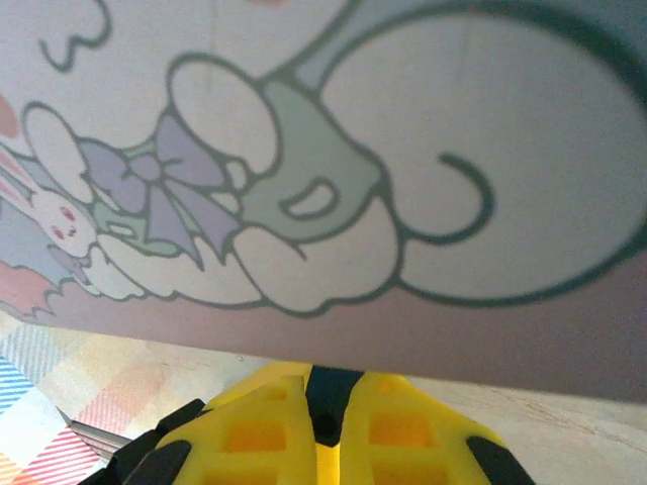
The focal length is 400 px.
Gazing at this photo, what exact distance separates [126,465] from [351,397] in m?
0.120

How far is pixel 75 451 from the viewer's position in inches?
25.91

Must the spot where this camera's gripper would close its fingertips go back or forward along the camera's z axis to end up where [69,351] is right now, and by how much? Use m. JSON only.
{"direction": "forward", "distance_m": 0.282}

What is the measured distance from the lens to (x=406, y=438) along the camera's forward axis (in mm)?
72

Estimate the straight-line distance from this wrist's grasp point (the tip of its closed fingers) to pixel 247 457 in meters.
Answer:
0.036

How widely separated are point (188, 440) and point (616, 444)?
0.145m

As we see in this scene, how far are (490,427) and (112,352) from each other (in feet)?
0.929

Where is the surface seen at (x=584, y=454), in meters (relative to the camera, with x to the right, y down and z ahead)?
(0.096, 0.076, 0.143)

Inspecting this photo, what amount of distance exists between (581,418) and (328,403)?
0.105m

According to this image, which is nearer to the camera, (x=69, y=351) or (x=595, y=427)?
(x=595, y=427)

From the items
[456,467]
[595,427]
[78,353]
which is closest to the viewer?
[456,467]

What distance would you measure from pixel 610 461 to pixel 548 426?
0.073 feet

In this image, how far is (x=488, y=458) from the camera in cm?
5.7

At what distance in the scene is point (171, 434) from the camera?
6.5 cm

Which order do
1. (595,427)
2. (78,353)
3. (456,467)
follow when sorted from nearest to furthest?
(456,467) < (595,427) < (78,353)

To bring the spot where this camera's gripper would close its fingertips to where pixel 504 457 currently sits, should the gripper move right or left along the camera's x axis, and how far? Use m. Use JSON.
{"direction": "right", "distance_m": 0.026}

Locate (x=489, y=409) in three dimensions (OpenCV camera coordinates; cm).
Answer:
(6.6, 6.4, 15.2)

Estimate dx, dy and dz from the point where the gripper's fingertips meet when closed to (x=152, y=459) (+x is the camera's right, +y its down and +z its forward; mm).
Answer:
(-26, -3, -34)

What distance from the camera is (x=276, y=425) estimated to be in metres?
0.071

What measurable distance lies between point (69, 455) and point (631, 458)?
78.3cm

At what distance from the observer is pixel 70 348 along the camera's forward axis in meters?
0.365

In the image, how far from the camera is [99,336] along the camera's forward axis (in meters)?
0.309

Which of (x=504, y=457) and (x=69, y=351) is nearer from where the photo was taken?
(x=504, y=457)

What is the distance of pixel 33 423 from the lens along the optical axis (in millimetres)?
619

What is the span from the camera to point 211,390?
26.7 cm

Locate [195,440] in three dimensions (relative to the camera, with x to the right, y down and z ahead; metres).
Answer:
(-0.020, 0.031, 0.063)
